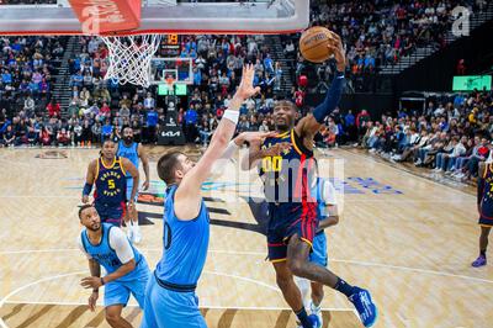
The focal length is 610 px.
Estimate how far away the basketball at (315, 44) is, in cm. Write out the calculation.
Opposite edges: (316, 26), (316, 63)
Physical size ≈ 28.7 cm
Size in pixels = 63 - 26 = 37 px
Distance = focal length * physical size / size in pixels = 610 * 28.7 / 37 = 473.2 cm
